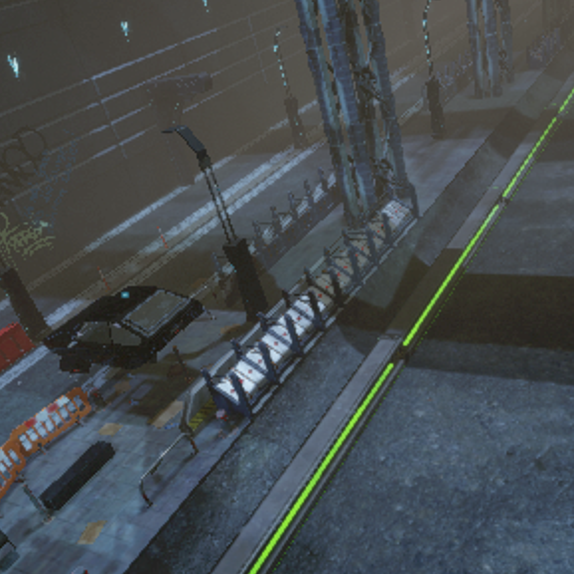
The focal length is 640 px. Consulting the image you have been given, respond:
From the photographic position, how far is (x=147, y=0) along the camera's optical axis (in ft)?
104

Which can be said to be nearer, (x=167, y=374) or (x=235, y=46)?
(x=167, y=374)

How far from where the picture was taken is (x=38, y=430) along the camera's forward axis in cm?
1693

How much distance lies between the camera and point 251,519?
12465 mm

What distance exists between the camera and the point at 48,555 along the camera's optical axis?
1273 cm

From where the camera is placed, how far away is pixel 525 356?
51.4 ft

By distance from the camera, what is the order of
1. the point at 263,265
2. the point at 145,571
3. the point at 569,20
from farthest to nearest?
the point at 569,20, the point at 263,265, the point at 145,571

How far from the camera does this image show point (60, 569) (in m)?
12.3

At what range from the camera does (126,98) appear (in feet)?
100

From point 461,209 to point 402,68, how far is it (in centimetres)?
2436

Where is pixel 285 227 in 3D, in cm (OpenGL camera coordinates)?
(4, 206, -2359)

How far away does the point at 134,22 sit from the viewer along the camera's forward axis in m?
31.2

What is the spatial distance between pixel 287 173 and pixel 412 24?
29.7 meters

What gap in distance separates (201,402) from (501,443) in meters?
6.95

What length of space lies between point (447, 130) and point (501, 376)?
58.9 feet

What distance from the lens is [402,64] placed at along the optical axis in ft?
152

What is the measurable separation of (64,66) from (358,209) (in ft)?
46.7

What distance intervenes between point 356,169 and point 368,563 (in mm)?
13489

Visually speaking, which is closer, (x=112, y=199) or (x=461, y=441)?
(x=461, y=441)

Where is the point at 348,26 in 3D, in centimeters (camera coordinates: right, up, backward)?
(216, 847, -2193)

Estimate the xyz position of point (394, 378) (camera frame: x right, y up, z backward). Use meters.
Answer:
(2.84, -2.42, -16.22)

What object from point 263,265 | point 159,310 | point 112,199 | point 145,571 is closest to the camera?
point 145,571

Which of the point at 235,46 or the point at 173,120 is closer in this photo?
the point at 173,120
